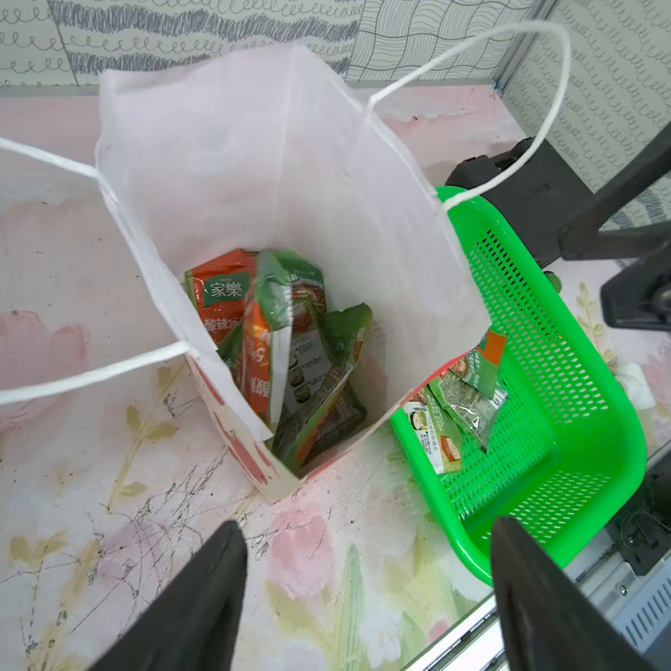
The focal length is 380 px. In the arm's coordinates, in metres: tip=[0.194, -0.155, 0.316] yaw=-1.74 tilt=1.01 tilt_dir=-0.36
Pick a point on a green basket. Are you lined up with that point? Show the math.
Green basket: at (560, 469)
Spot straight below the gripper: (279, 550)
Error right in the picture ≈ 0.322 m
Error up in the picture ≈ 0.077 m
Picture right, in the arm's axes = (cos(yaw), sin(yaw)) = (cos(-1.74), sin(-1.74)) = (-0.168, -0.986)
Picture up, in the arm's axes = (-sin(yaw), cos(yaw)) = (0.986, -0.168)
Move = error right · picture right + error up · picture up = 0.322 · (-0.168, -0.986) + 0.077 · (0.986, -0.168) = (0.022, -0.330) m
Goal = tip + move = (0.194, -0.155) + (0.022, -0.330) = (0.216, -0.485) m
Length of the move = √(0.022² + (-0.330)²) = 0.331 m
Lined up (within 0.02 m)? 0.331 ≥ 0.02, so no
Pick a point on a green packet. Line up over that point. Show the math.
Green packet: at (474, 411)
Spot straight below the gripper: (279, 550)
Error right in the picture ≈ 0.191 m
Error up in the picture ≈ 0.123 m
Picture right, in the arm's axes = (cos(yaw), sin(yaw)) = (cos(-1.74), sin(-1.74)) = (-0.168, -0.986)
Picture up, in the arm's axes = (-sin(yaw), cos(yaw)) = (0.986, -0.168)
Move = error right · picture right + error up · picture up = 0.191 · (-0.168, -0.986) + 0.123 · (0.986, -0.168) = (0.089, -0.209) m
Goal = tip + move = (0.194, -0.155) + (0.089, -0.209) = (0.283, -0.364) m
Length of the move = √(0.089² + (-0.209)²) = 0.227 m
Lined up already (within 0.02 m)? 0.227 ≥ 0.02, so no
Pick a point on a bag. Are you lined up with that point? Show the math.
Bag: at (243, 152)
Spot straight below the gripper: (279, 550)
Error right in the picture ≈ -0.066 m
Error up in the picture ≈ 0.231 m
Picture right, in the arm's axes = (cos(yaw), sin(yaw)) = (cos(-1.74), sin(-1.74)) = (-0.168, -0.986)
Picture up, in the arm's axes = (-sin(yaw), cos(yaw)) = (0.986, -0.168)
Move = error right · picture right + error up · picture up = -0.066 · (-0.168, -0.986) + 0.231 · (0.986, -0.168) = (0.239, 0.026) m
Goal = tip + move = (0.194, -0.155) + (0.239, 0.026) = (0.433, -0.129) m
Length of the move = √(0.239² + 0.026²) = 0.240 m
Lined up (within 0.02 m)? 0.240 ≥ 0.02, so no
